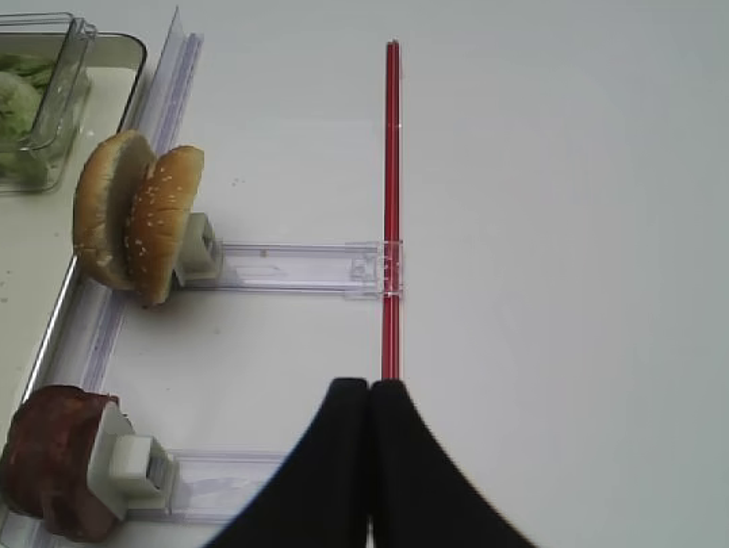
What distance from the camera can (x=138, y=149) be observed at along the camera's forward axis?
360mm

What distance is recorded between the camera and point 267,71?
0.518 meters

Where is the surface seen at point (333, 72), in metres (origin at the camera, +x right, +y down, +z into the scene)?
(-0.025, -0.160, 0.518)

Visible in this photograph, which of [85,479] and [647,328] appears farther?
[647,328]

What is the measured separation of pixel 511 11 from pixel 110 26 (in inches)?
13.37

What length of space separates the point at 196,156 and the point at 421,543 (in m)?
0.315

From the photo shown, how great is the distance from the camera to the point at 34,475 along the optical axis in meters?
0.285

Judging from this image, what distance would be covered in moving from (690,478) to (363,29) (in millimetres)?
408

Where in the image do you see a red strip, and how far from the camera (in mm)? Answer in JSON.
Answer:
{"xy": [391, 200], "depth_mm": 442}

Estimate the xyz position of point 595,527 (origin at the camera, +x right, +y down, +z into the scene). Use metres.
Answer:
(0.112, 0.122, 0.326)

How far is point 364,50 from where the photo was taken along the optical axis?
0.533 metres

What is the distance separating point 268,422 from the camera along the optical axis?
356 mm

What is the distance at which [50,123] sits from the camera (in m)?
0.432

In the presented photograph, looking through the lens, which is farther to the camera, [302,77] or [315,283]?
[302,77]

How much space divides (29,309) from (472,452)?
0.880ft

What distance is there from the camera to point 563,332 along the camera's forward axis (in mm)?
385

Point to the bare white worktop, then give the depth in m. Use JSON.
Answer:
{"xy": [583, 214], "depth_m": 0.434}

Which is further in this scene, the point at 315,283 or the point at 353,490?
the point at 315,283

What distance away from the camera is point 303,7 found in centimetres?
56.6
